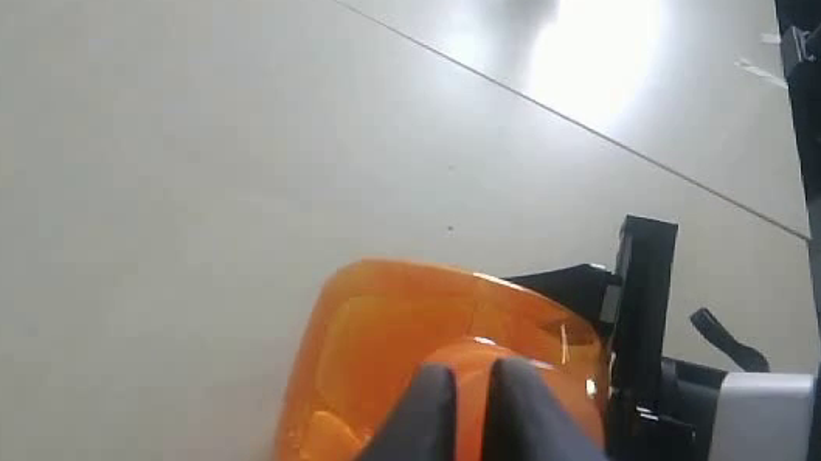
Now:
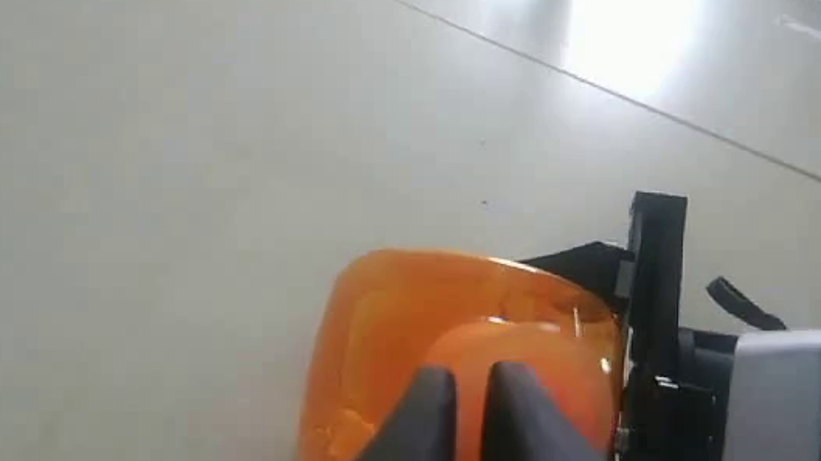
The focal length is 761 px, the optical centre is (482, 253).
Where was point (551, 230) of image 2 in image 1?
[515, 258]
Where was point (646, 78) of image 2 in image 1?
[611, 111]
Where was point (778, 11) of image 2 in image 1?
[739, 55]
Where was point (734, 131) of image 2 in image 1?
[696, 168]
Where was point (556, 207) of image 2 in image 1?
[520, 234]
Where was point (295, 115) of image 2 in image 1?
[255, 125]
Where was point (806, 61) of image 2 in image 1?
[764, 105]
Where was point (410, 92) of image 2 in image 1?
[375, 109]
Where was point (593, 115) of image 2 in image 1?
[559, 144]
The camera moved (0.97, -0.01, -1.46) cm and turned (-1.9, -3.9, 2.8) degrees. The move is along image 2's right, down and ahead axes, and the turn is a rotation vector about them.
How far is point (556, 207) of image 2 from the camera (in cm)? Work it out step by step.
Same point in image 1: (520, 234)
Lens distortion: small
With the camera's turn undone = (520, 234) rotated by (1.9, 3.9, -2.8) degrees = (571, 205)
Parallax in x = 571 - 556 = 15 px
Pixels from centre = 571 - 482 = 89 px
Depth = (focal length * move right - pixels from centre * move ahead) / parallax = (761 * 0.97 - 89 * (-1.46)) / 15 = (738.17 - (-129.94)) / 15 = 868.11 / 15 = 57.9 cm
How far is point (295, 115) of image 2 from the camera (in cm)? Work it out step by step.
Same point in image 1: (255, 125)
Lens distortion: small
With the camera's turn undone = (255, 125) rotated by (1.9, 3.9, -2.8) degrees = (303, 111)
Parallax in x = 303 - 295 = 8 px, too small to triangulate
Depth ≈ 56.3 cm
